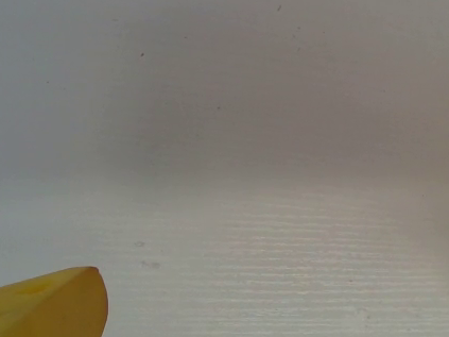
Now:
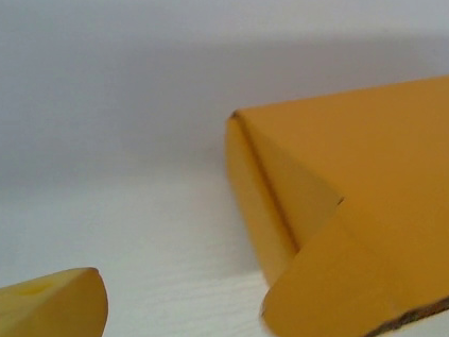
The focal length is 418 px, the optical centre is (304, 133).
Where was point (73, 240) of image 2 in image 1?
[427, 115]
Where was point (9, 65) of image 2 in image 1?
out of view
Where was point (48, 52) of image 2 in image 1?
out of view
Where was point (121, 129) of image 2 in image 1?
out of view
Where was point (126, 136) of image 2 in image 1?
out of view
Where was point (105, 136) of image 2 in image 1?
out of view
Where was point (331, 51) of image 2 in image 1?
out of view
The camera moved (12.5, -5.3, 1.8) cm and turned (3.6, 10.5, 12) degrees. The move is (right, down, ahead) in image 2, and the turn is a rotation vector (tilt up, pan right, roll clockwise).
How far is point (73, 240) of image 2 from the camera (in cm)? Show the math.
Match in image 1: (427, 115)
Lens distortion: small
With the camera's turn undone = (427, 115) rotated by (-3.6, -10.5, -12) degrees = (344, 125)
Disparity in x = 344 - 73 = 271 px
Pixels from centre = 344 - 304 = 40 px
Depth = (focal length * move right - pixels from centre * move ahead) / disparity = (418 * 12.5 - 40 * 1.8) / 271 = (5225 - 72) / 271 = 5153 / 271 = 19.0 cm
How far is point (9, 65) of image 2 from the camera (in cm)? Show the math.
Match in image 1: out of view, so can't triangulate
Depth ≈ 19.5 cm
